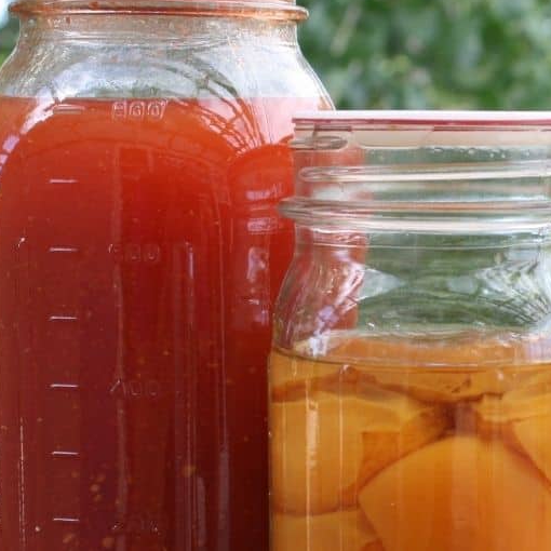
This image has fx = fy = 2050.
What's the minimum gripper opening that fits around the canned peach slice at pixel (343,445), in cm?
~3 cm
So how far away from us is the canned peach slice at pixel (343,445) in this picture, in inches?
~19 in
